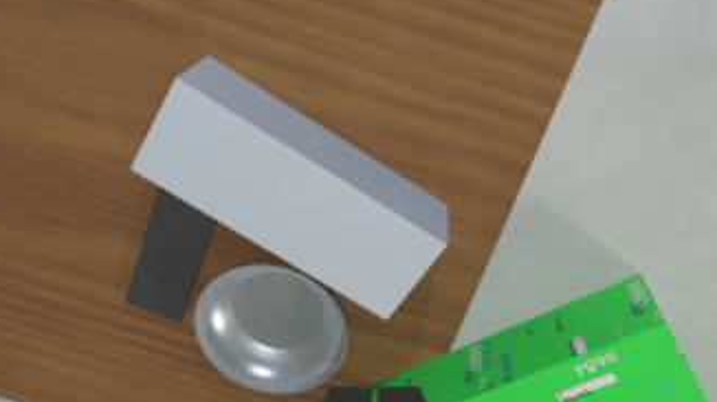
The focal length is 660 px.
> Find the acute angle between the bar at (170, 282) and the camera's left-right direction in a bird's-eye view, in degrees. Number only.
68
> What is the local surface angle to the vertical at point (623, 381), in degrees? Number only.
90
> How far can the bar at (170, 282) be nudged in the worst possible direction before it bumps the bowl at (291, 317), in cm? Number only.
1
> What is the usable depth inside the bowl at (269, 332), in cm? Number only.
2
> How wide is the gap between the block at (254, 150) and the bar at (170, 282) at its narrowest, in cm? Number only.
2
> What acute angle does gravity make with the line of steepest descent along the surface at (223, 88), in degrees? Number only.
0
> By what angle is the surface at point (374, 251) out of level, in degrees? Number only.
0
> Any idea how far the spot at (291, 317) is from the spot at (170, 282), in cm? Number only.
7
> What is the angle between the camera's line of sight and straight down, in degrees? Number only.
26
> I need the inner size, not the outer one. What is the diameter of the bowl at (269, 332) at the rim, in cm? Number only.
8
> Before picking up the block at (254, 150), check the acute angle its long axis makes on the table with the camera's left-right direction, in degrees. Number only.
32
